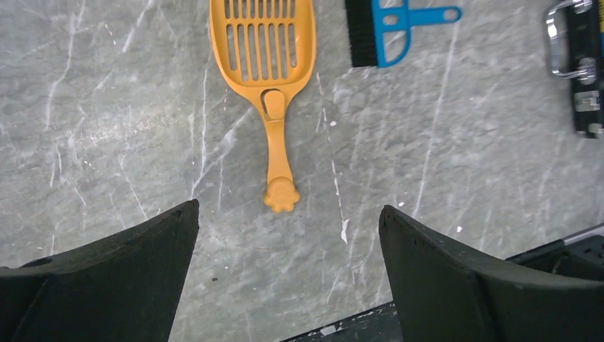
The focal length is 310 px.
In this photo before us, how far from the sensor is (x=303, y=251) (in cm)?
37.8

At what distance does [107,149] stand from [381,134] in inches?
12.02

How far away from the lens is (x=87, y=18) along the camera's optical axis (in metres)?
0.287

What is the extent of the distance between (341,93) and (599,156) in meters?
0.459

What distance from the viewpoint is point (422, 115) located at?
39.6 cm

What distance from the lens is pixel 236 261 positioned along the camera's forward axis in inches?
14.08

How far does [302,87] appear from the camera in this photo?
35.0cm

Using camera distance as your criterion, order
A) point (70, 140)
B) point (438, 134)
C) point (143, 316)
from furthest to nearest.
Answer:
point (438, 134) → point (70, 140) → point (143, 316)

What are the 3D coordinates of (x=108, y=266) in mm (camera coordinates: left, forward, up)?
(51, 81, -25)

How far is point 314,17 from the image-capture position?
343 mm

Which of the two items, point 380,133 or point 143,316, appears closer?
point 143,316

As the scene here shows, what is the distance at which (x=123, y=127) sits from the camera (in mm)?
307

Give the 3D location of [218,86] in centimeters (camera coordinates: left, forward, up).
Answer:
(8.8, 32.6, 9.2)

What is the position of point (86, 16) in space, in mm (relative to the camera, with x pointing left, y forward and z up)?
(202, 286, 147)

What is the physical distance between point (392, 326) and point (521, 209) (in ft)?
0.868

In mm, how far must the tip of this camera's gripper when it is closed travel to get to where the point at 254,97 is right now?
191

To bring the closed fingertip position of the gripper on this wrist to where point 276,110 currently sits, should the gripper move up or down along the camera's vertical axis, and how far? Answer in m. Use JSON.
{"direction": "up", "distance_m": 0.079}

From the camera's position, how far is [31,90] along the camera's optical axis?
283 millimetres

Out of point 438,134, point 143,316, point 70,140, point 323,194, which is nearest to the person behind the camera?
point 143,316

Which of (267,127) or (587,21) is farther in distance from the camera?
(587,21)

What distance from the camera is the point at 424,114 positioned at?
1.301 ft

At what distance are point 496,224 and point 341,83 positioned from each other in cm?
31.8

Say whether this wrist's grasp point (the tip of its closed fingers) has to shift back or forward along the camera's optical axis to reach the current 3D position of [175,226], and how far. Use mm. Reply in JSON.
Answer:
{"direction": "back", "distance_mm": 27}

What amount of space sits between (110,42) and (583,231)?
0.727 meters

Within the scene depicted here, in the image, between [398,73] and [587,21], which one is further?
[587,21]

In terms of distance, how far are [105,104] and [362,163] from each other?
0.287 m

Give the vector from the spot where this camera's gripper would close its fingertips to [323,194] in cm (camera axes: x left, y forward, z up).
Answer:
(-3.3, 22.5, -0.9)
